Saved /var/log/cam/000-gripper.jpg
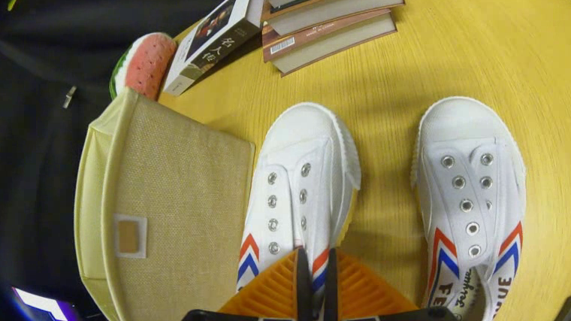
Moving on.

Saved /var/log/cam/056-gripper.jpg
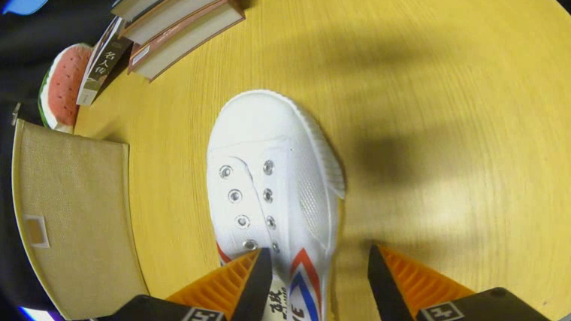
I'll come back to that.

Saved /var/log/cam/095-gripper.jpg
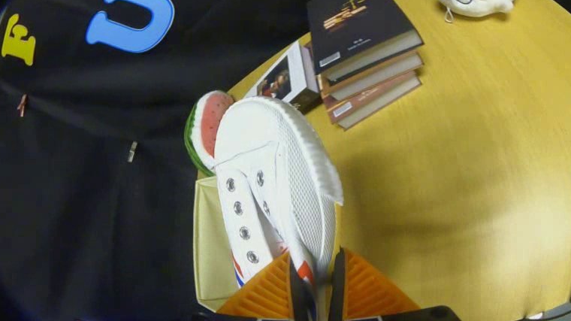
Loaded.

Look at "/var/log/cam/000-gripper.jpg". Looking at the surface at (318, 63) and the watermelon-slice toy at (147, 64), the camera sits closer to the surface at (318, 63).
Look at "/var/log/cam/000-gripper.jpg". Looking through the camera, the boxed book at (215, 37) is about 13 inches away.
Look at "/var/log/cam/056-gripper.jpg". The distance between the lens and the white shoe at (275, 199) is 6 inches.
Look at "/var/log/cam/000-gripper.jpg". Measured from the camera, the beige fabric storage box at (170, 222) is 8 inches away.
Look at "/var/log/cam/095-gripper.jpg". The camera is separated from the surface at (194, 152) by 26 inches.
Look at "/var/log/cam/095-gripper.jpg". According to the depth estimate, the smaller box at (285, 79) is 20 inches from the camera.
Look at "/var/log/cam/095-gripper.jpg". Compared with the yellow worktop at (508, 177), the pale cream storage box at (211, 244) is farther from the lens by 7 inches.
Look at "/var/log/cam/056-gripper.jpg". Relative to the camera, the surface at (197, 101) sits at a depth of 10 inches.
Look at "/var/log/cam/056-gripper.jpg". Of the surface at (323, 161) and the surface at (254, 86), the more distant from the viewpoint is the surface at (254, 86).
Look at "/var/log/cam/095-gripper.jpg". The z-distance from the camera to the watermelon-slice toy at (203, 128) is 26 inches.
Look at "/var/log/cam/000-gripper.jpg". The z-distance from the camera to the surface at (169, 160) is 8 inches.
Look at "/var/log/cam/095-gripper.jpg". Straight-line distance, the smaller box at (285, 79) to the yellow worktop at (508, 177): 18 inches.
